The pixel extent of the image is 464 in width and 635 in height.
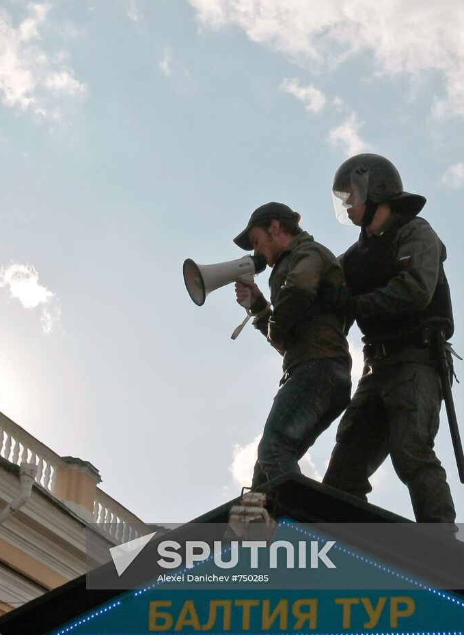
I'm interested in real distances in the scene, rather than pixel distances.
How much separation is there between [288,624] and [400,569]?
48cm

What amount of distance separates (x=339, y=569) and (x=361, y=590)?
0.12 meters

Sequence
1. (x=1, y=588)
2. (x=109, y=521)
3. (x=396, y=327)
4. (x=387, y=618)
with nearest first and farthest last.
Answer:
1. (x=387, y=618)
2. (x=396, y=327)
3. (x=1, y=588)
4. (x=109, y=521)

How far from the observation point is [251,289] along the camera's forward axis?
5850mm

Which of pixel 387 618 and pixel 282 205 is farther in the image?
pixel 282 205

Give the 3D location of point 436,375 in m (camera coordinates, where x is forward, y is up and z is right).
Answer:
(5.50, -0.29, 1.01)

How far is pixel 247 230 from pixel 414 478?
1.62 m

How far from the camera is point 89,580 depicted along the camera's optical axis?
4488 millimetres

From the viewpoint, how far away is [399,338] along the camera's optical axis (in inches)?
220

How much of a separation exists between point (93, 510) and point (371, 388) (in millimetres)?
12280

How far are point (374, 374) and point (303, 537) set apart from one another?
1.42 meters

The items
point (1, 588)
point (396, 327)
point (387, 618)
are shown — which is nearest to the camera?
point (387, 618)

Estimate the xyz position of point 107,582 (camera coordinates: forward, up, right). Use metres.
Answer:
(4.47, -1.06, -0.50)

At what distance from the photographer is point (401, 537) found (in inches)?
172

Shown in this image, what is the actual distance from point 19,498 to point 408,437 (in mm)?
9969

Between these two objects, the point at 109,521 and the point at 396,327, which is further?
the point at 109,521

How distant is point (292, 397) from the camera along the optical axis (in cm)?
535

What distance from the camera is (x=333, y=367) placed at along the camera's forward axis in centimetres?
548

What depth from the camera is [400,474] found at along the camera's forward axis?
526 cm

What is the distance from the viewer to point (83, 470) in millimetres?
17091

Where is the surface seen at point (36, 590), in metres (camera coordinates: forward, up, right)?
(15.36, -3.77, -2.69)

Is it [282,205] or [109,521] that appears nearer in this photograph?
[282,205]

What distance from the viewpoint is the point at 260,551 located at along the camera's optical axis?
4430 mm
